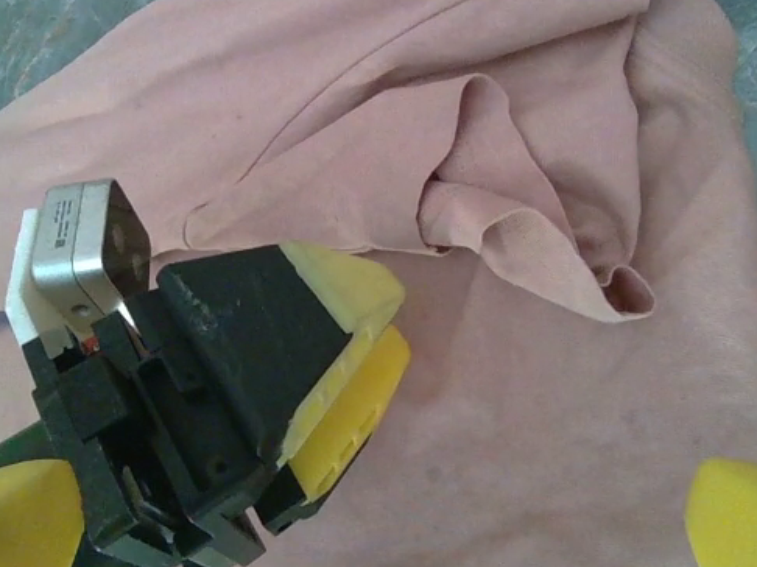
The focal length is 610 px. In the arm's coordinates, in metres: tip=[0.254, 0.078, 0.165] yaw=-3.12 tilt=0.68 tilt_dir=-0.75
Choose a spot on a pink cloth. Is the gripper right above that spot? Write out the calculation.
Pink cloth: at (577, 402)
Spot straight below the gripper: (587, 353)
Offset right in the picture ≈ -0.003 m
Offset up in the picture ≈ -0.019 m
Picture right, in the arm's axes = (cos(yaw), sin(yaw)) = (cos(-3.12), sin(-3.12)) = (-1.000, -0.022)
Picture up, in the arm's axes = (-sin(yaw), cos(yaw)) = (0.022, -1.000)
Move = offset right × picture right + offset up × picture up = -0.003 × (-1.000, -0.022) + (-0.019) × (0.022, -1.000) = (0.003, 0.019) m
Target = tip + move = (0.254, 0.078) + (0.003, 0.019) = (0.257, 0.097) m
Distance to move = √(0.003² + 0.019²) = 0.019 m
Lined up (within 0.02 m)? 0.019 < 0.02, so yes
